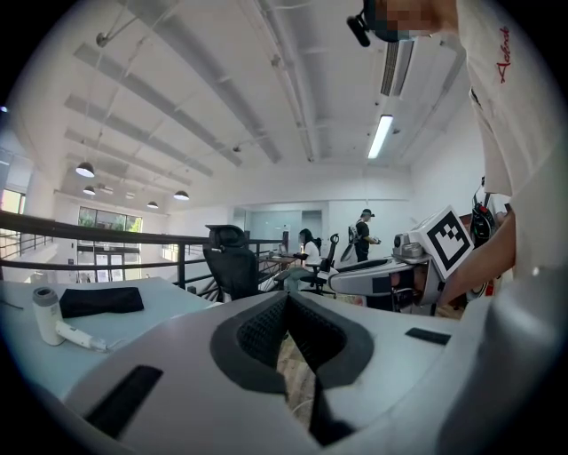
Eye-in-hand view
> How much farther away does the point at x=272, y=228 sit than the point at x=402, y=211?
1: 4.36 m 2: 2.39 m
2: 2.39 m
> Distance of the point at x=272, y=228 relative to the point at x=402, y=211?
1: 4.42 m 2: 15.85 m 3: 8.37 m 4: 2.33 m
1: 4.42 m
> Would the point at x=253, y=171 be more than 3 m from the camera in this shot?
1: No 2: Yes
2: Yes
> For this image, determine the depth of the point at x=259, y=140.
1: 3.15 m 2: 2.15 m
1: 3.15 m
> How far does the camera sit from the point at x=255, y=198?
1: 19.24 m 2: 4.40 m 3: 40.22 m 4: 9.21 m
2: 4.40 m
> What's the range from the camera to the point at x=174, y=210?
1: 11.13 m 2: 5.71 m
2: 5.71 m
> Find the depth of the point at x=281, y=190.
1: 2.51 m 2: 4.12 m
2: 4.12 m
